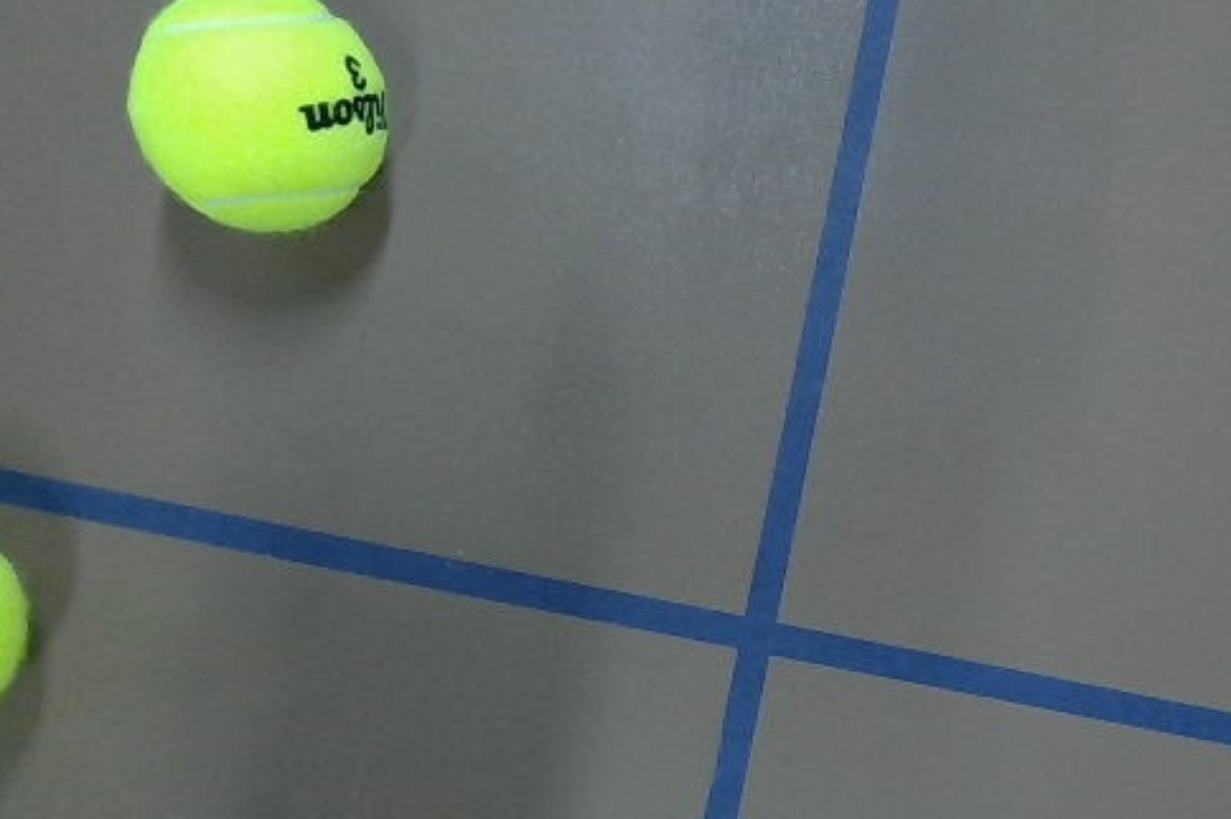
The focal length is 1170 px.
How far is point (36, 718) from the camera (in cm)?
34.2
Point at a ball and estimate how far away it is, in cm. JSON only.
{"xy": [255, 90], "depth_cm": 30.7}
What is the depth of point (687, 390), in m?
0.37
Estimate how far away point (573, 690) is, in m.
0.35
